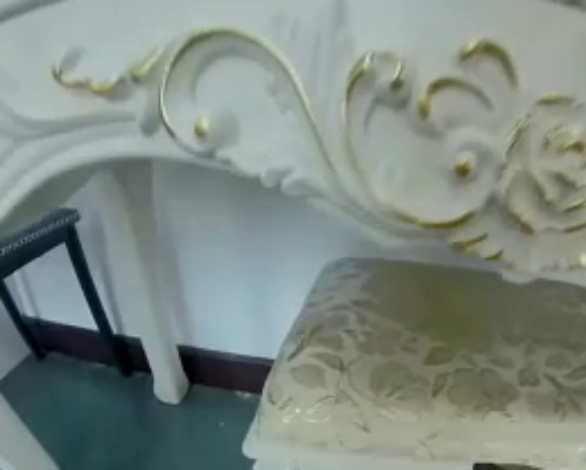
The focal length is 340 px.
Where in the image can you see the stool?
[480, 369]

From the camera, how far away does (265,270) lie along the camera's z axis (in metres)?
0.61

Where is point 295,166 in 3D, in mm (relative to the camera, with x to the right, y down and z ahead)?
(0, -21, 106)

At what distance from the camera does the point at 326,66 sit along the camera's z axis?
96 millimetres

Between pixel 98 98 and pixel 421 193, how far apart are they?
0.11 m

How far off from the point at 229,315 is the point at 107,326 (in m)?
0.29

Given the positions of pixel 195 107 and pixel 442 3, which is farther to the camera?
pixel 195 107

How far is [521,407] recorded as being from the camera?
14.8cm

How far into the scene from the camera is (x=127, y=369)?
0.77m

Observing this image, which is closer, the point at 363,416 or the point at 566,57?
the point at 566,57

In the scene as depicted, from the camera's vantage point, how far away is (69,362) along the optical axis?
0.81 metres

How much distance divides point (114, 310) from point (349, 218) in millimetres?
762

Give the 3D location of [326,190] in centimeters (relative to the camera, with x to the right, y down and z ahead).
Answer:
(1.0, -1.4, 10.7)

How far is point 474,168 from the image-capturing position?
0.296ft

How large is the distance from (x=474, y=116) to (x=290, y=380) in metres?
0.17

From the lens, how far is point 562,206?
8.4 centimetres

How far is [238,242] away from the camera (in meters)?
0.61

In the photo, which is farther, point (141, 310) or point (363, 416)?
point (141, 310)
